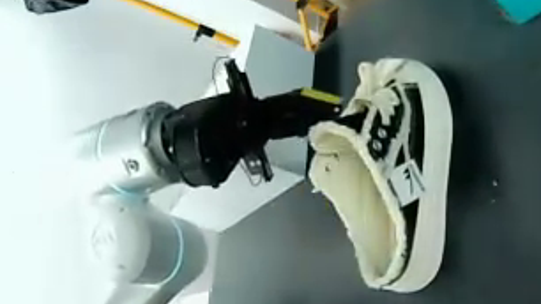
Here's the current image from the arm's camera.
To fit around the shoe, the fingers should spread 14.2 centimetres.
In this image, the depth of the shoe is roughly 32.0 centimetres.
